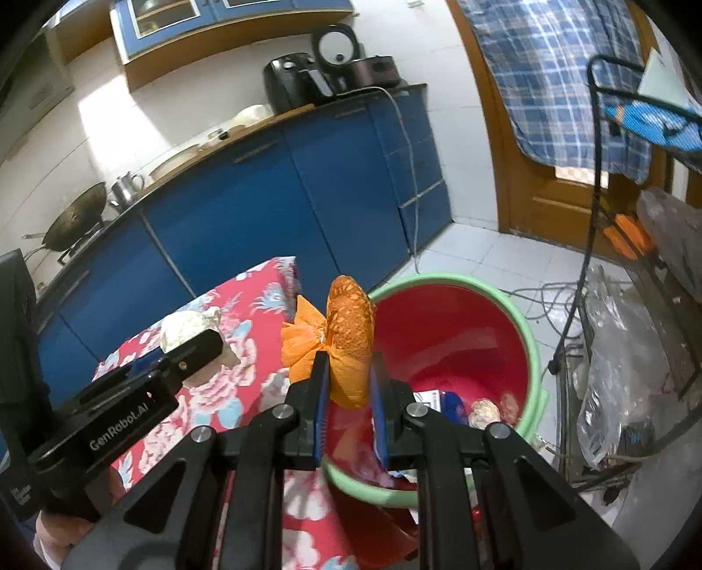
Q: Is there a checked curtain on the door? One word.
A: Yes
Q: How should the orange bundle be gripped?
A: Gently, from both sides.
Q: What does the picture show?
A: A black gripper holds an orange wrapped bundle near a red tub with a green rim in a kitchen with blue cabinets.
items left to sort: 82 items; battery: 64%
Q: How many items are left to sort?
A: There are 82 items left to sort.
Q: Work out how much farther the surface at (453, 206) lies from the camera than the orange wad at (347, 338) does. A rough figure will do. Reply in plain English.
A: The difference in camera distance, the surface at (453, 206) minus the orange wad at (347, 338), is 1.23 m.
Q: Guess how far the surface at (160, 270) is from the lens. A rough figure will do. Reply in plain English.
A: The distance between the camera and the surface at (160, 270) comes out to 0.60 m.
Q: Which one's further back, the red bucket at (533, 351) or the surface at (380, 93)? Reply in plain English.
A: When the red bucket at (533, 351) and the surface at (380, 93) are compared by camera distance, the farther is the surface at (380, 93).
Q: The surface at (118, 254) is how far from the camera? A rough figure will do. Reply in plain English.
A: Measured from the camera, the surface at (118, 254) is 0.51 m away.
